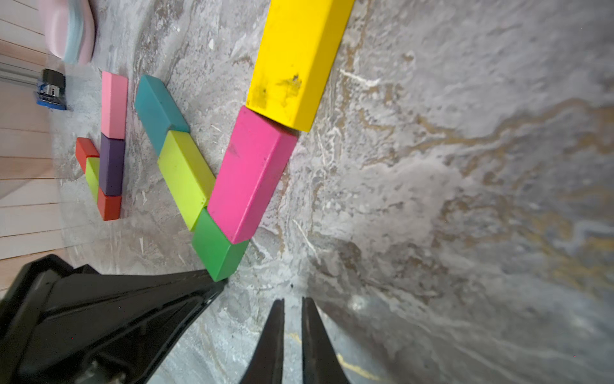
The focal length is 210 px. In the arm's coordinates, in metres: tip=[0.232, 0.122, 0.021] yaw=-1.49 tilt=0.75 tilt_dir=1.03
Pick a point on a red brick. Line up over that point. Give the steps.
Red brick: at (85, 151)
Going straight down, the gripper lands at: (311, 300)
Offset right in the picture ~ -0.352 m
Offset up in the picture ~ 0.088 m
Picture right, in the arm's axes = (cos(yaw), sin(yaw)) = (cos(-1.49), sin(-1.49)) = (0.081, -0.997)
Picture up, in the arm's axes = (-sin(yaw), cos(yaw)) = (0.997, 0.081)
Move = offset right * picture right + offset up * picture up = -0.352 * (0.081, -0.997) + 0.088 * (0.997, 0.081) = (0.059, 0.358) m
Goal = tip + move = (0.232, 0.122) + (0.059, 0.358) = (0.291, 0.480) m
Length of the move = sqrt(0.059**2 + 0.358**2) = 0.363 m
Already lined up (within 0.02 m)? 0.363 >= 0.02, so no
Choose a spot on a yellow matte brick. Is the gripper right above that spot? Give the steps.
Yellow matte brick: at (295, 60)
Going straight down, the gripper lands at: (311, 300)
Offset right in the picture ~ 0.003 m
Offset up in the picture ~ 0.099 m
Picture right, in the arm's axes = (cos(yaw), sin(yaw)) = (cos(-1.49), sin(-1.49)) = (0.081, -0.997)
Picture up, in the arm's axes = (-sin(yaw), cos(yaw)) = (0.997, 0.081)
Move = offset right * picture right + offset up * picture up = 0.003 * (0.081, -0.997) + 0.099 * (0.997, 0.081) = (0.099, 0.005) m
Goal = tip + move = (0.232, 0.122) + (0.099, 0.005) = (0.331, 0.127) m
Length of the move = sqrt(0.099**2 + 0.005**2) = 0.099 m
Lined up (within 0.02 m)? 0.099 >= 0.02, so no
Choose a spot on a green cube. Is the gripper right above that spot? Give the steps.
Green cube: at (218, 246)
Going straight down, the gripper lands at: (311, 300)
Offset right in the picture ~ -0.053 m
Offset up in the picture ~ 0.019 m
Picture right, in the arm's axes = (cos(yaw), sin(yaw)) = (cos(-1.49), sin(-1.49)) = (0.081, -0.997)
Picture up, in the arm's axes = (-sin(yaw), cos(yaw)) = (0.997, 0.081)
Move = offset right * picture right + offset up * picture up = -0.053 * (0.081, -0.997) + 0.019 * (0.997, 0.081) = (0.015, 0.054) m
Goal = tip + move = (0.232, 0.122) + (0.015, 0.054) = (0.247, 0.176) m
Length of the move = sqrt(0.015**2 + 0.054**2) = 0.056 m
Lined up (within 0.02 m)? 0.056 >= 0.02, so no
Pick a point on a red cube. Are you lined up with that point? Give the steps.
Red cube: at (109, 208)
Going straight down, the gripper lands at: (311, 300)
Offset right in the picture ~ -0.270 m
Offset up in the picture ~ 0.021 m
Picture right, in the arm's axes = (cos(yaw), sin(yaw)) = (cos(-1.49), sin(-1.49)) = (0.081, -0.997)
Picture up, in the arm's axes = (-sin(yaw), cos(yaw)) = (0.997, 0.081)
Move = offset right * picture right + offset up * picture up = -0.270 * (0.081, -0.997) + 0.021 * (0.997, 0.081) = (-0.001, 0.271) m
Goal = tip + move = (0.232, 0.122) + (-0.001, 0.271) = (0.231, 0.393) m
Length of the move = sqrt((-0.001)**2 + 0.271**2) = 0.271 m
Lined up (within 0.02 m)? 0.271 >= 0.02, so no
